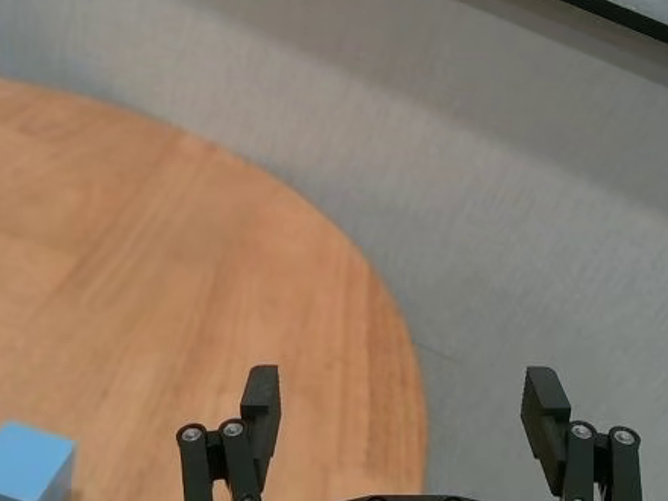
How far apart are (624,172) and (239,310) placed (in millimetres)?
329

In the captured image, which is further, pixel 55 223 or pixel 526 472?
pixel 526 472

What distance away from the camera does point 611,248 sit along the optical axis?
0.508 metres

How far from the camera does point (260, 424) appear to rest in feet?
0.480

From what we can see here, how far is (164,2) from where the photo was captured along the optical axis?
0.541 m

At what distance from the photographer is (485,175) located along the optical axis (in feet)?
1.694

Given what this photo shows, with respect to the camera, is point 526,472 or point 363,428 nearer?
point 363,428

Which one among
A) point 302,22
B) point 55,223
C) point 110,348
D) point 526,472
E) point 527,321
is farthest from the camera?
point 526,472

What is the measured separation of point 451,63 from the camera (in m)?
0.486

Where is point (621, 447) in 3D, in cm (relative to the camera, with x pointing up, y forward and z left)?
(-4.4, 13.2, -6.4)

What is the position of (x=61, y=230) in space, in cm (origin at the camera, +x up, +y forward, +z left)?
(1.4, 40.2, 18.0)

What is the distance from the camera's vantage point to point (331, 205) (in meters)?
0.575

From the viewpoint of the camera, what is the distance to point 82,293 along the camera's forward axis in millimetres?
359

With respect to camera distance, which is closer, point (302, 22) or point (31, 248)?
point (31, 248)

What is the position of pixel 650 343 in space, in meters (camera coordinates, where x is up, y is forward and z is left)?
(-0.085, 0.533, -0.288)

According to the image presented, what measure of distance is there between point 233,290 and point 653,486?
19.02 inches

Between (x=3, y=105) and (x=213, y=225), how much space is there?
224mm

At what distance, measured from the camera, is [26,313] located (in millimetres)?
333

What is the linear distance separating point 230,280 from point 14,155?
200 millimetres

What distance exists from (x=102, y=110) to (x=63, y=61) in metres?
0.079

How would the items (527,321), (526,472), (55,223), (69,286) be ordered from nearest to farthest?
(69,286) < (55,223) < (527,321) < (526,472)

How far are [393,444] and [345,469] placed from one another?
3.7 cm

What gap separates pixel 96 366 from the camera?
1.041ft
